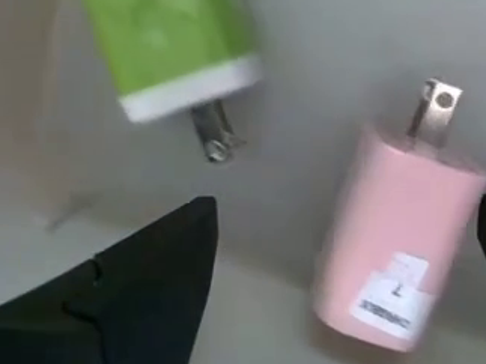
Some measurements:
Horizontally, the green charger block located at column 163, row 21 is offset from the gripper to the left.
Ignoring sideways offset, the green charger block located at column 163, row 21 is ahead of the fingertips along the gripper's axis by 12 millimeters.
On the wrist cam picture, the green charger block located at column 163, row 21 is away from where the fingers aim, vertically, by 42 millimeters up.
